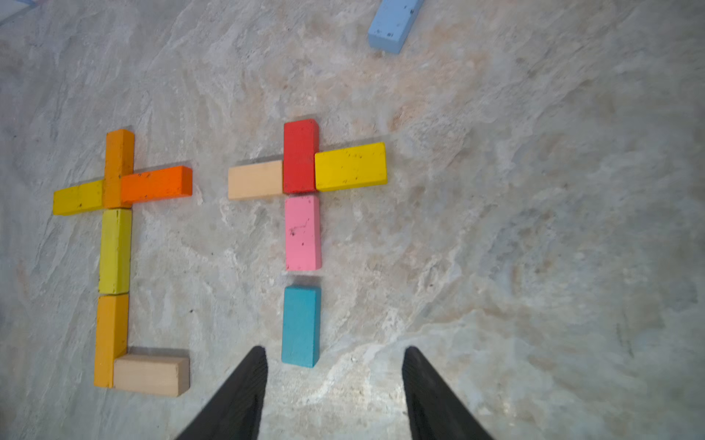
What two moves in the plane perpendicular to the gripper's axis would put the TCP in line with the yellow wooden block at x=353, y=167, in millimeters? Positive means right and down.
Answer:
[12, -32]
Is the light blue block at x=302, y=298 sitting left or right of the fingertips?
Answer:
left
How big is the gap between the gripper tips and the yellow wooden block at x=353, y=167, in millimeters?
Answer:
146
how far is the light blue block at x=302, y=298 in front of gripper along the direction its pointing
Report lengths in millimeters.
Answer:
98
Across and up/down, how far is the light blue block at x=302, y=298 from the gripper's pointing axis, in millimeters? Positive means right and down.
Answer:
[-31, 63]
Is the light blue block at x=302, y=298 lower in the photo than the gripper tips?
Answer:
no
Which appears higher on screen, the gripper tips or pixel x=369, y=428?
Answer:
the gripper tips
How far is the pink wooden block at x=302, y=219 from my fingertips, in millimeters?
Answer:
136
